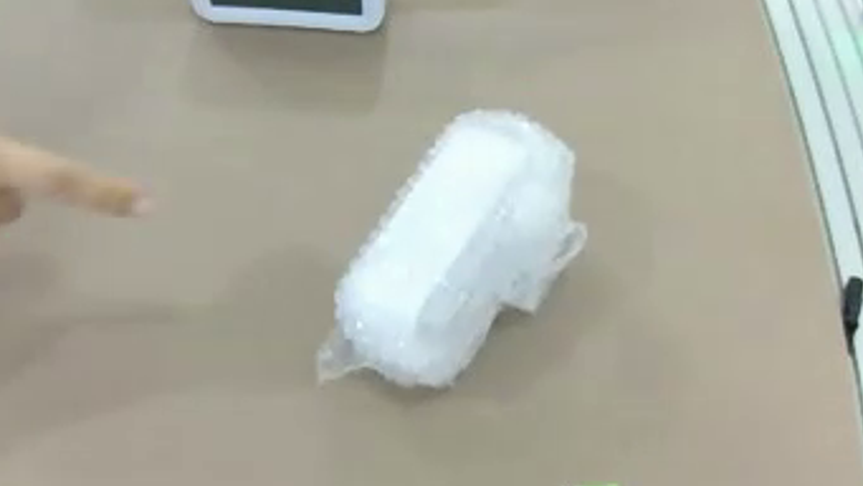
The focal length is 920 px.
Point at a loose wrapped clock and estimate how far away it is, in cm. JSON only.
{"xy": [459, 249], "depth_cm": 46.1}
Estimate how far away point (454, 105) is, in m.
0.598
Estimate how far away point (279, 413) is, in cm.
51.8
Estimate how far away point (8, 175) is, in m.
0.395
